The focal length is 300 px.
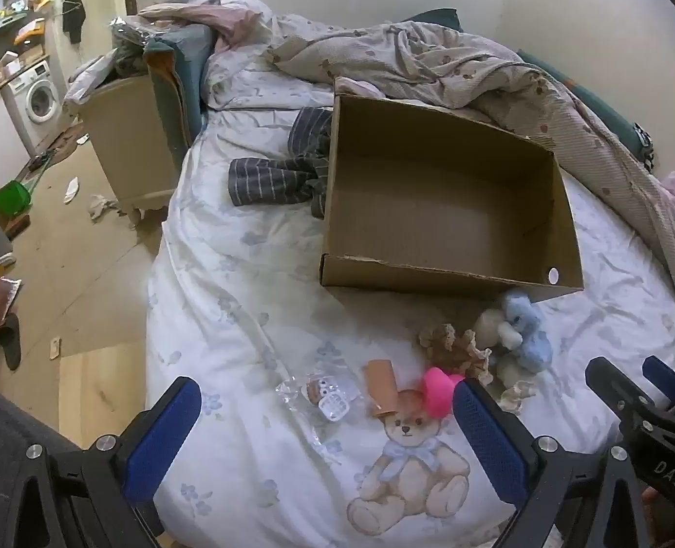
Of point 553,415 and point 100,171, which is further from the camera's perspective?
point 100,171

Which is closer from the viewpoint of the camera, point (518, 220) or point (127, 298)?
point (518, 220)

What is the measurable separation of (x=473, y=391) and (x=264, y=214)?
336 mm

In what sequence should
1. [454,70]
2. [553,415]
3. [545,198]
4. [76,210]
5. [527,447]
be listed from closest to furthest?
[527,447]
[553,415]
[545,198]
[454,70]
[76,210]

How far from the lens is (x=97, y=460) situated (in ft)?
0.157

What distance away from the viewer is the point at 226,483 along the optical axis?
0.612 ft

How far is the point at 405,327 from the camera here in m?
0.296

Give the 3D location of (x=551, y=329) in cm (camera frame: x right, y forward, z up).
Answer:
(27.7, 31.2, -6.7)

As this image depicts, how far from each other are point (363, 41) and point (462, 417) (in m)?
0.908

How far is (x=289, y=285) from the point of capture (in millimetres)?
307

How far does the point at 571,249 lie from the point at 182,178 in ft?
1.802

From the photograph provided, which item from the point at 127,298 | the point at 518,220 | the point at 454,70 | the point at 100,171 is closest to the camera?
the point at 518,220

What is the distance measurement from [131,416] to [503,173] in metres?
0.815

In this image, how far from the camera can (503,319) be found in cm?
24.3

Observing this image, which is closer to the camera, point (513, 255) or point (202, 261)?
point (202, 261)

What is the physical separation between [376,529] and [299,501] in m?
0.069

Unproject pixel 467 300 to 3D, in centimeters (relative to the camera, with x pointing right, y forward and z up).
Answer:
(15.1, 32.5, -2.9)

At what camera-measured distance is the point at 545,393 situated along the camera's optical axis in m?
0.256

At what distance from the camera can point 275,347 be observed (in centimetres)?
26.7

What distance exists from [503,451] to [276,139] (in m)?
0.547

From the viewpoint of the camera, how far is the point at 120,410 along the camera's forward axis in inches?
18.79

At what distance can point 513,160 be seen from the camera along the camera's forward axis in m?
0.328

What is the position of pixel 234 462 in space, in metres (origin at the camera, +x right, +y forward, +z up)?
(-0.083, 0.199, -0.152)
